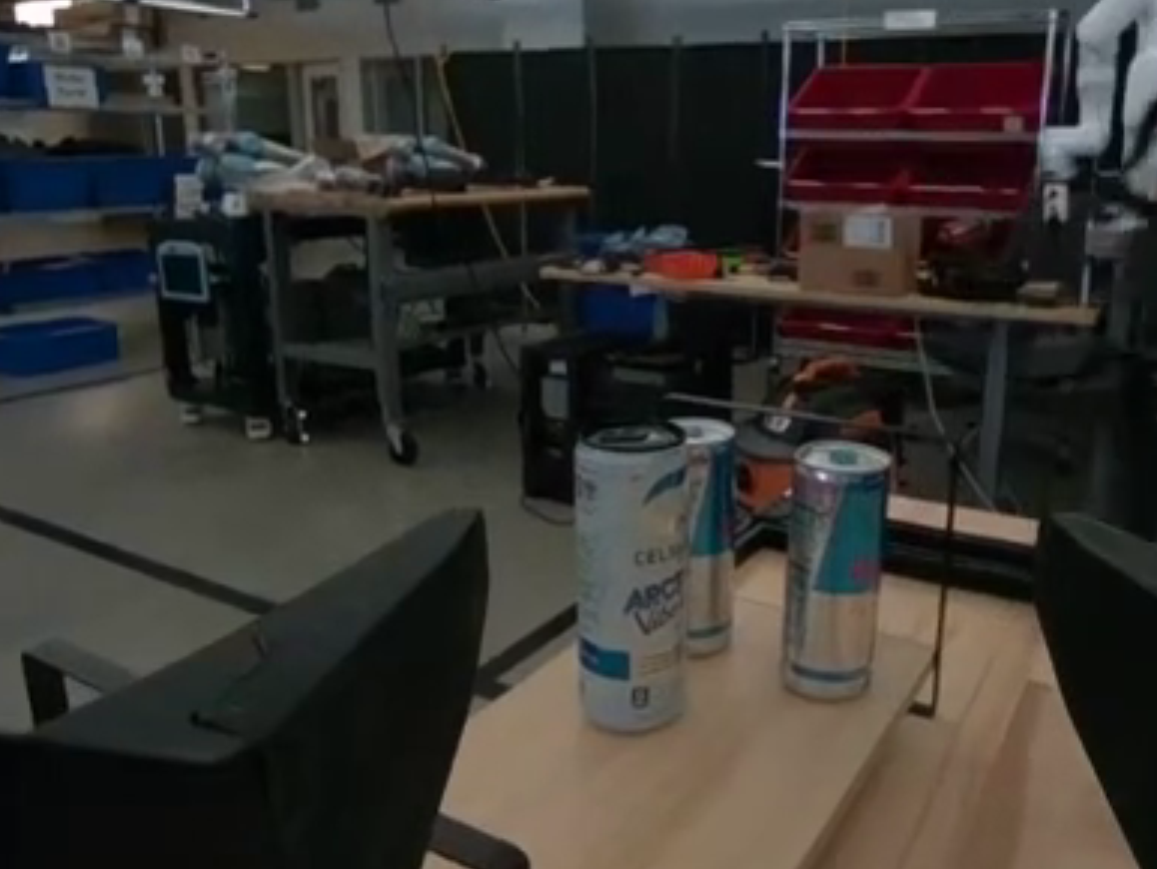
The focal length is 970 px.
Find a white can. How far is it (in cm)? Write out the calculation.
Pixel: (627, 459)
Edge pixels: (630, 427), (630, 729)
Size in pixels = 729 - 427 = 302 px
True size: about 15.7 cm
Distance = focal length * true size / size in pixels = 970 * 15.7 / 302 = 50.4 cm
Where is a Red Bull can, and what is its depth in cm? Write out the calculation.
Pixel: (843, 471)
Edge pixels: (789, 566), (878, 574)
Size in pixels = sqrt((878 - 789)^2 + (574 - 566)^2) = 89 px
True size: about 4.8 cm
Distance = focal length * true size / size in pixels = 970 * 4.8 / 89 = 52.3 cm
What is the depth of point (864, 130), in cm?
399.6
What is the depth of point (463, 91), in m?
4.924
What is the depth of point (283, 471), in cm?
357.2
